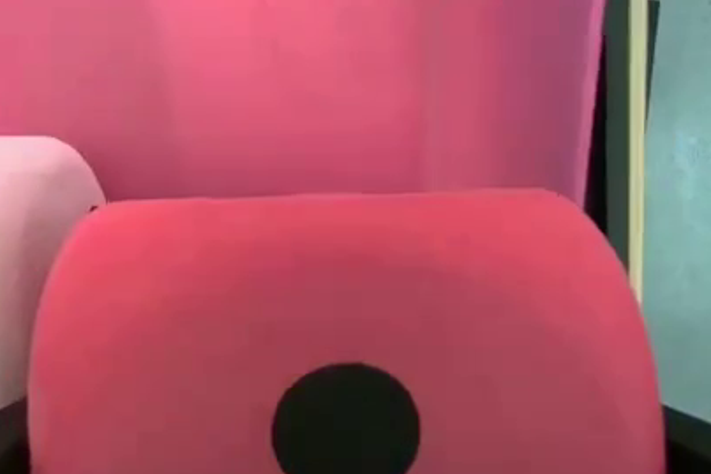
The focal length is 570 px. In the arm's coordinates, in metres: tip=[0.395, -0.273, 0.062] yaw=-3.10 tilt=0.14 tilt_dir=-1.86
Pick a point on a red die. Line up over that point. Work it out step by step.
Red die: pixel (350, 402)
Where the gripper would land: (329, 391)
Offset right in the image ≈ -0.003 m
Offset up in the image ≈ 0.015 m
Image right, in the arm's axes = (cos(yaw), sin(yaw)) = (cos(-3.10), sin(-3.10)) = (-0.999, -0.042)
Image up, in the arm's axes = (-sin(yaw), cos(yaw)) = (0.042, -0.999)
Move = offset right · image right + offset up · image up = -0.003 · (-0.999, -0.042) + 0.015 · (0.042, -0.999) = (0.004, -0.015) m
Goal = tip + move = (0.395, -0.273) + (0.004, -0.015) = (0.399, -0.288) m
Length of the move = √(0.004² + (-0.015)²) = 0.016 m
Lined up to begin with (within 0.02 m)? 0.016 < 0.02, so yes
